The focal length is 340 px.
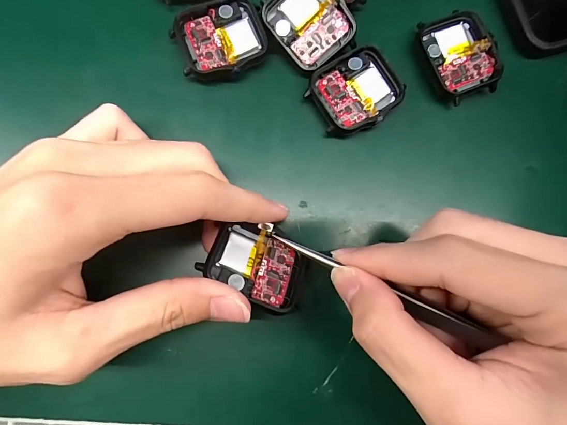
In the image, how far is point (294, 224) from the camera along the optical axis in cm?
17.7

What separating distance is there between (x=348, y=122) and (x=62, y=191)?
0.430ft

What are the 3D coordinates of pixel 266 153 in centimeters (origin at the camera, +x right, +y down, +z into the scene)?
(-0.9, -3.1, 17.8)

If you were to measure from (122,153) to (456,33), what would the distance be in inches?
7.24

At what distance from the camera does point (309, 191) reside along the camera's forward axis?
17.8 centimetres

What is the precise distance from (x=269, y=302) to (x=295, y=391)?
0.051m

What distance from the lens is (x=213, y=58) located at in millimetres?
177

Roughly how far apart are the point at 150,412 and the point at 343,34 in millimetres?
212

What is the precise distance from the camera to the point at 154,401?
0.163 metres

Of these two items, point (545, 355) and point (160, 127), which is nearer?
point (545, 355)

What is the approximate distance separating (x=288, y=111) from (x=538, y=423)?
6.32 inches

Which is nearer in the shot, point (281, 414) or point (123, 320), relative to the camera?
point (123, 320)

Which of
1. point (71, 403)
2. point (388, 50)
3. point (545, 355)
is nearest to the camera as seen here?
point (545, 355)

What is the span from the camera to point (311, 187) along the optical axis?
17.8 cm

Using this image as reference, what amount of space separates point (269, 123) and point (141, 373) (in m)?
0.139

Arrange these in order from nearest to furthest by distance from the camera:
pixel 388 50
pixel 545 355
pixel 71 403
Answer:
pixel 545 355 → pixel 71 403 → pixel 388 50

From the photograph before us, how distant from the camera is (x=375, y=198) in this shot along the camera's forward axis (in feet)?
0.589

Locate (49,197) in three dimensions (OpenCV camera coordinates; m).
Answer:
(-0.069, -0.004, 0.101)

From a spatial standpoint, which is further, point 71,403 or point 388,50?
point 388,50

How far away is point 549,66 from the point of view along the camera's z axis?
0.198 m

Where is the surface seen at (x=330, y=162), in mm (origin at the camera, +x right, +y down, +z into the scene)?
(25, -27, 180)

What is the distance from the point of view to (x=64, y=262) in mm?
107

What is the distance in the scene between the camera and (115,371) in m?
0.163
